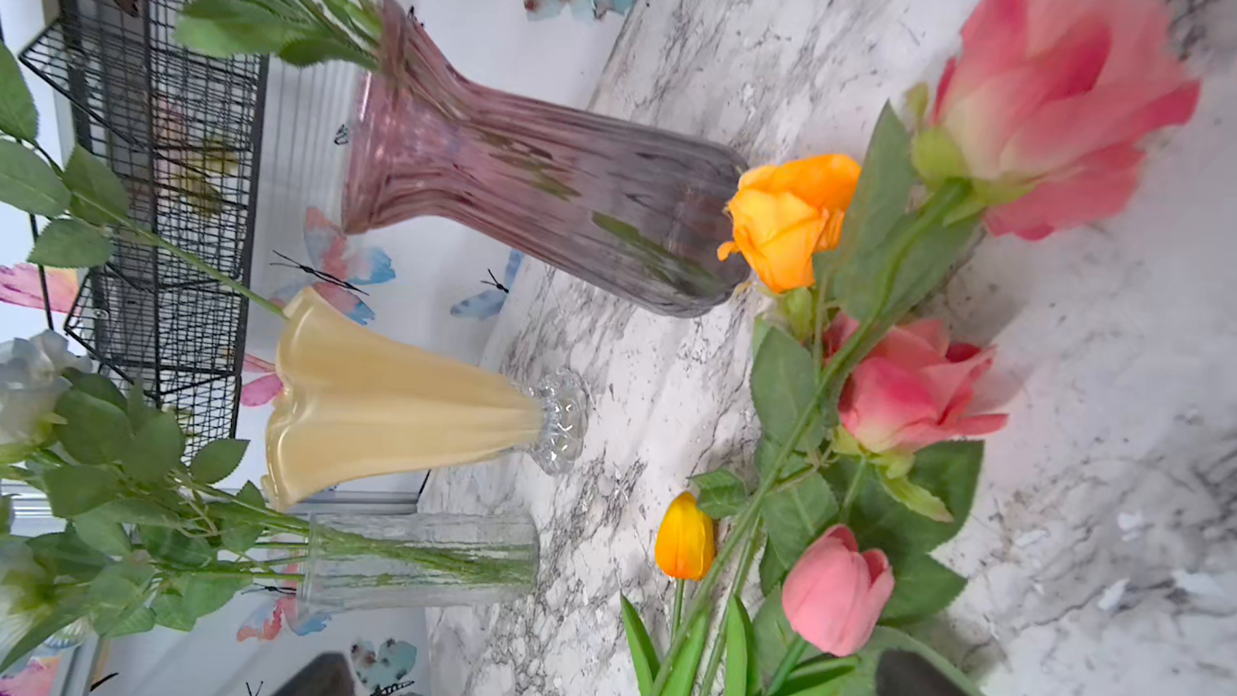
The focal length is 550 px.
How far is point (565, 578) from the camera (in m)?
0.47
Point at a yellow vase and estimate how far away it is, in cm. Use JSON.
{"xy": [381, 407], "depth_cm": 37.1}
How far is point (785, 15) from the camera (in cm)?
33.0
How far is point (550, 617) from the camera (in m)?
0.48
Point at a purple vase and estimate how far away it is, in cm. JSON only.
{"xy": [594, 192], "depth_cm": 28.2}
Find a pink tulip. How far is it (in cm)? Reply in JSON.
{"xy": [838, 583], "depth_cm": 21.5}
